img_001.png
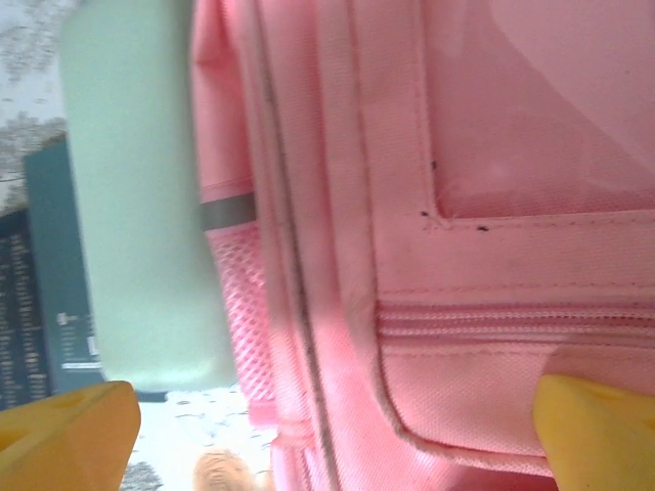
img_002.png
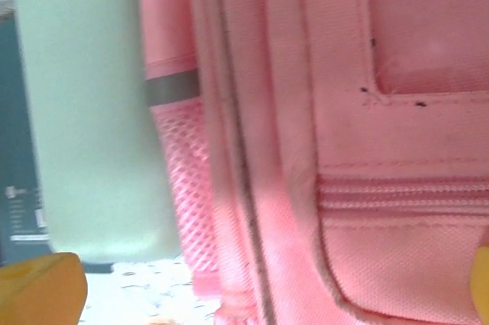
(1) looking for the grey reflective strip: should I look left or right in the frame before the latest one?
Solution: left
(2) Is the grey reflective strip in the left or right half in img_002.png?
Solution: left
